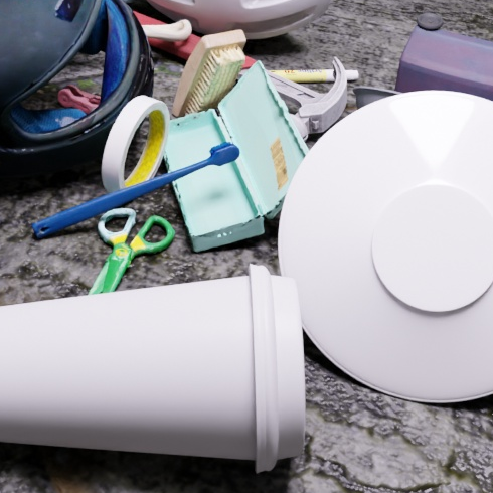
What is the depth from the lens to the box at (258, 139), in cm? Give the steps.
Edges: (192, 113), (259, 236)
True size across the view ≈ 13.0 cm
Apparent size = √((259 − 192)² + (236 − 113)²) = 140 px
Focal length ≈ 920 px
Distance from the camera = focal length × true size / apparent size = 920 × 13.0 / 140 = 85.4 cm
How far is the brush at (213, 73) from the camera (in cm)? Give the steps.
Edges: (234, 30), (186, 114)
True size across the view ≈ 10.0 cm
Apparent size = √((234 − 186)² + (114 − 30)²) = 97 px
Distance from the camera = focal length × true size / apparent size = 920 × 10.0 / 97 = 94.8 cm
